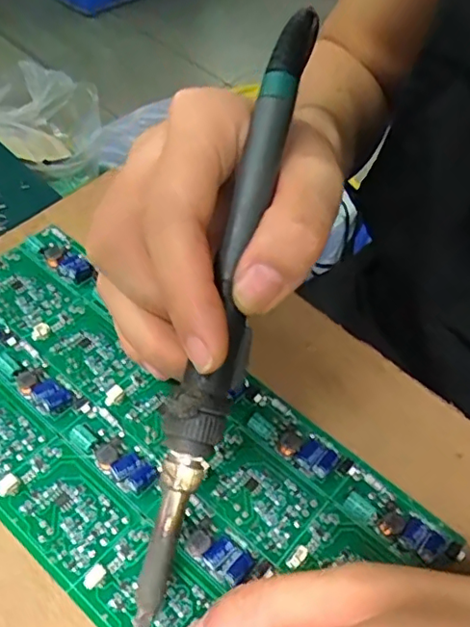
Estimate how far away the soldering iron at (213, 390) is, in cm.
17.2
